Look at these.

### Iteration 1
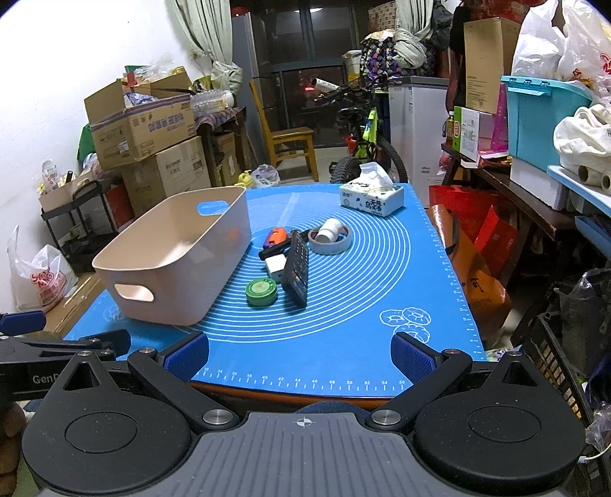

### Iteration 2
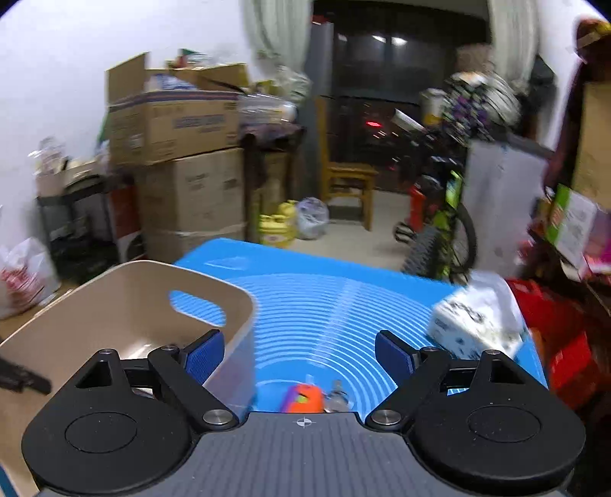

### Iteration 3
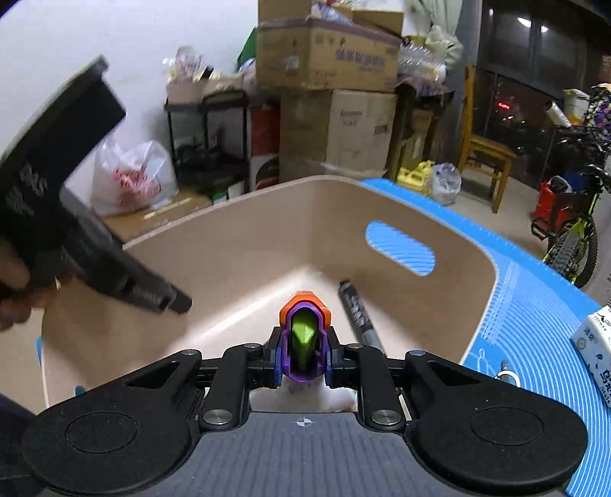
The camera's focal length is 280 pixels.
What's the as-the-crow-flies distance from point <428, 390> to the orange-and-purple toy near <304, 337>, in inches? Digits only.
2.6
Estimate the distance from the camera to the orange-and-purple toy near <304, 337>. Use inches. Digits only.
4.8
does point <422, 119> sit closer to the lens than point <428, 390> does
no
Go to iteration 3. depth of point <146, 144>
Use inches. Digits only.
32.5
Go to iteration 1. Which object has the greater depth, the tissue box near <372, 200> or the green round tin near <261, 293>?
tissue box
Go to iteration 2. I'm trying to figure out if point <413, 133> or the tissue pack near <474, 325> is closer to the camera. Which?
tissue pack near <474, 325>
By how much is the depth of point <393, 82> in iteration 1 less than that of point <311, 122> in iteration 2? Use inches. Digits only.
18.5
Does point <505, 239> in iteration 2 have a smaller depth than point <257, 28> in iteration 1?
yes
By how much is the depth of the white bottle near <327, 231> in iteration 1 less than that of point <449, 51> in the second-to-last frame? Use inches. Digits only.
58.4
